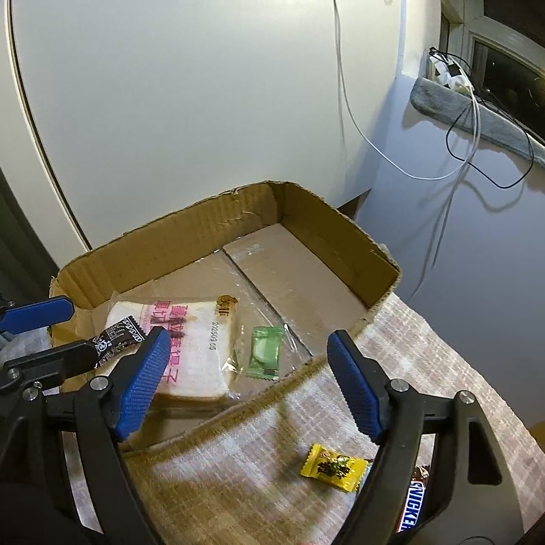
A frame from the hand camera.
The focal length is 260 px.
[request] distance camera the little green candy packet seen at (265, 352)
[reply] 200 mm
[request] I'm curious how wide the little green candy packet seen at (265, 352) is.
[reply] 24 mm
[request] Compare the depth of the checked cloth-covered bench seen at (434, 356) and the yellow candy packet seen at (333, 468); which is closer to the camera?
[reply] The yellow candy packet
